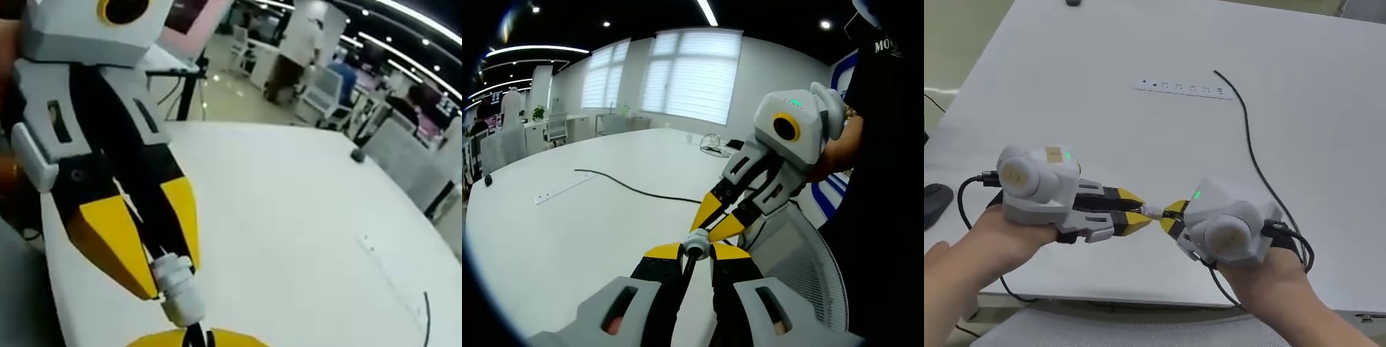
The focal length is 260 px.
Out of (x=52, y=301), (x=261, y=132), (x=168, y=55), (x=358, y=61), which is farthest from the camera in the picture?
(x=358, y=61)

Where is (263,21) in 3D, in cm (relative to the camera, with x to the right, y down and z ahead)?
(82.4, -332.4, 493.1)

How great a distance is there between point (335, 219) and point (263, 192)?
0.19 m

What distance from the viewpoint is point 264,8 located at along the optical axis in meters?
4.92

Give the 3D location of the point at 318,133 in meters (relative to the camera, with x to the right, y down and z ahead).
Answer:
(0.358, -0.166, 1.007)

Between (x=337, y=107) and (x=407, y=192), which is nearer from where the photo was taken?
(x=407, y=192)

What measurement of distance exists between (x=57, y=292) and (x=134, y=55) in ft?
0.88

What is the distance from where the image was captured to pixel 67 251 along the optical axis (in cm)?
27.2

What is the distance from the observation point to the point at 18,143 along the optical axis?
8.3 cm

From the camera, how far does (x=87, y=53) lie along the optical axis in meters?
0.11

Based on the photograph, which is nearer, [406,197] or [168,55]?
[168,55]

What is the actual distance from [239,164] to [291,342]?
39.0 cm

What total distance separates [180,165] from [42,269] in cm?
32.0

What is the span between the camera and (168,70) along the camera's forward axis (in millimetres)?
533

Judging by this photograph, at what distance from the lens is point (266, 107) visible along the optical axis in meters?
3.42

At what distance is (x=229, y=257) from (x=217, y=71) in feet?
14.03

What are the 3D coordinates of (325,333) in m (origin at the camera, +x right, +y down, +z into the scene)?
(0.149, 0.225, 0.307)

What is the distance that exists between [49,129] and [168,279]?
8.4 cm

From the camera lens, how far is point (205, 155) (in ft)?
1.85

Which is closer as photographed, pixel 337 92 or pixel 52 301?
pixel 52 301

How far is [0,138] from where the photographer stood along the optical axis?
46.7 centimetres

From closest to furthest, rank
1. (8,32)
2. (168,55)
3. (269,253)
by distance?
(8,32) → (269,253) → (168,55)

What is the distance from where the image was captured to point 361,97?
3032mm
